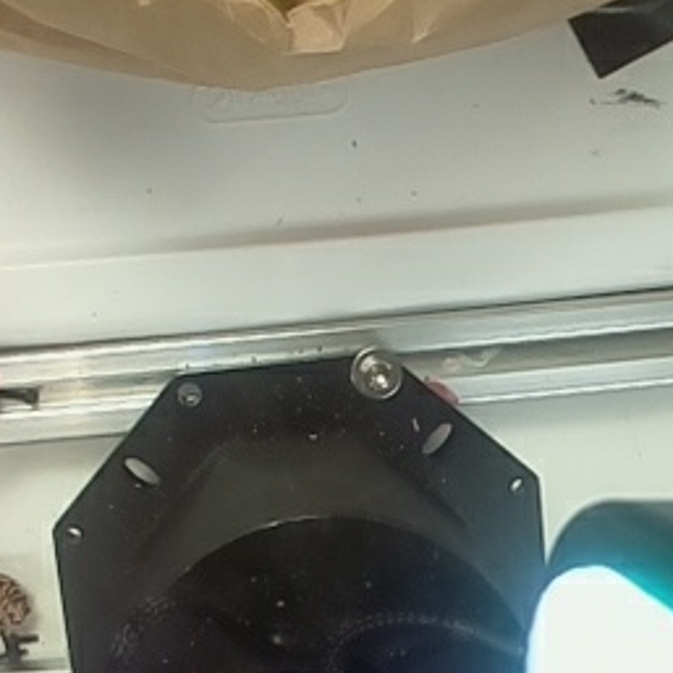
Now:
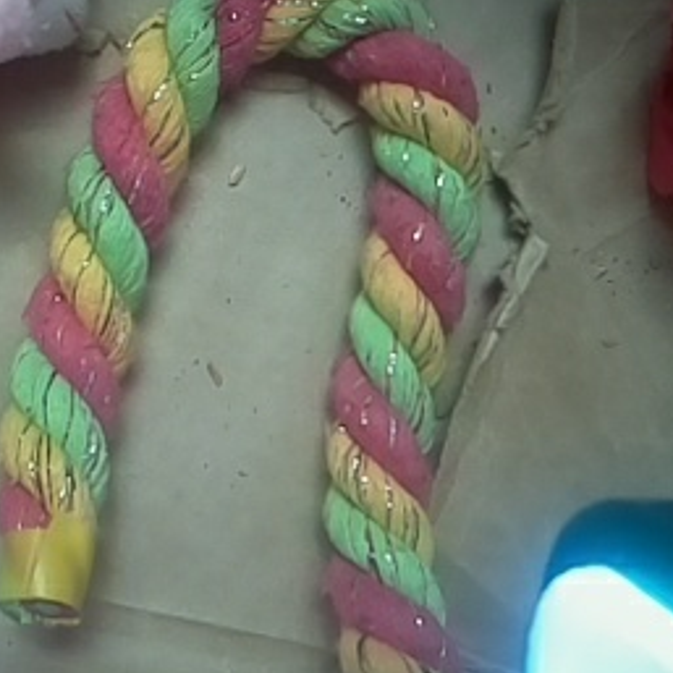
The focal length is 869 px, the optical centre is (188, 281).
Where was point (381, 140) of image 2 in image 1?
out of view
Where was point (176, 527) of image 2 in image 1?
out of view
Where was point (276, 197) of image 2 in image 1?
out of view
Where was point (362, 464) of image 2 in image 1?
out of view
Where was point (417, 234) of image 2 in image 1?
out of view
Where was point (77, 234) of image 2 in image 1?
out of view
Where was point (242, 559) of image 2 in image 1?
out of view
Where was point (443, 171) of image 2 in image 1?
out of view
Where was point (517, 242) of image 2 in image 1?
out of view
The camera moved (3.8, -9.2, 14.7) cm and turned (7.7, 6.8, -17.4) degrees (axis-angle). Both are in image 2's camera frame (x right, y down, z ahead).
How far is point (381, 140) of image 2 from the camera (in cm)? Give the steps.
Same point in image 1: out of view, so can't triangulate
Depth by eye: about 13.9 cm
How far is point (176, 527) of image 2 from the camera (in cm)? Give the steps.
Same point in image 1: out of view, so can't triangulate
Depth by eye: about 14.4 cm
